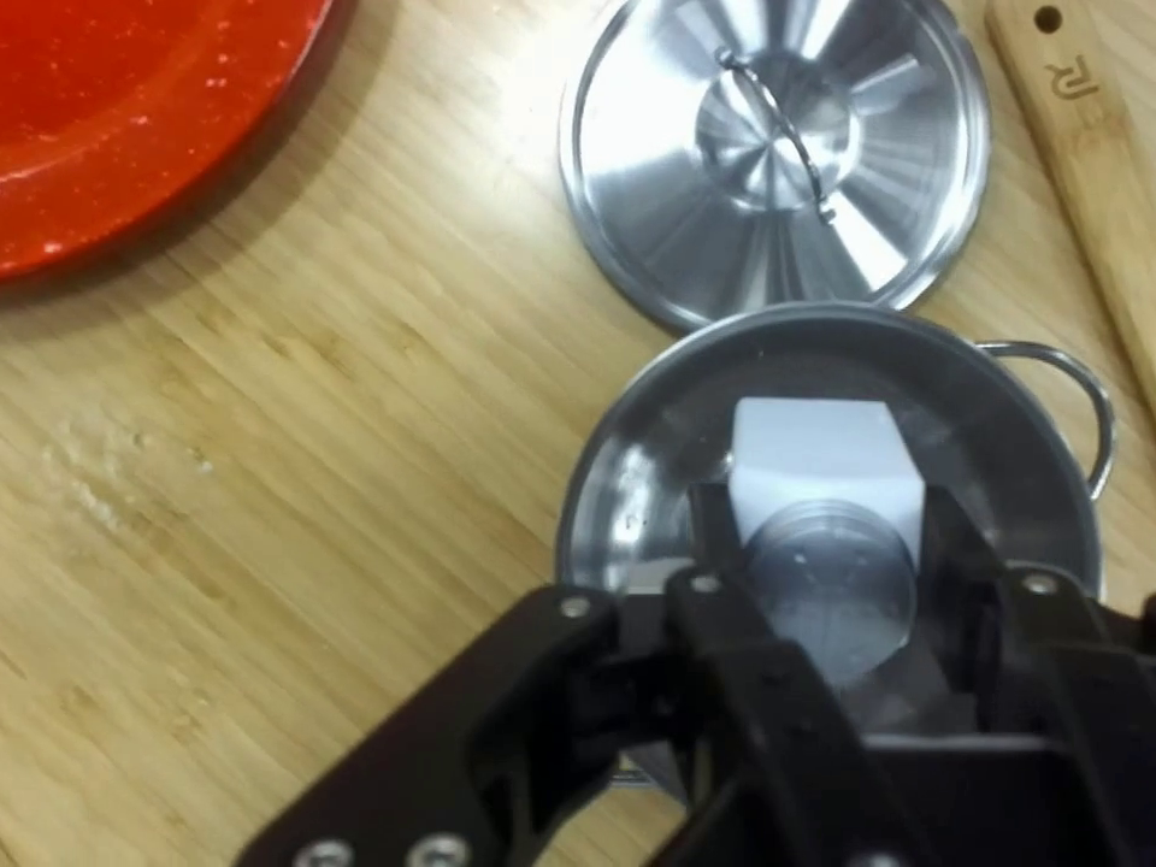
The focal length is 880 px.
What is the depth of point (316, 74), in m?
0.264
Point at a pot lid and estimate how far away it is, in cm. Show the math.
Position in the image: (772, 161)
Endpoints: (558, 167), (989, 167)
Apparent span = 989 - 558 = 431 px
Actual span: about 12.2 cm
Depth = focal length * actual span / apparent span = 880 * 12.2 / 431 = 24.9 cm
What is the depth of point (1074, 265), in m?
0.253
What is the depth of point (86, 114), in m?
0.261
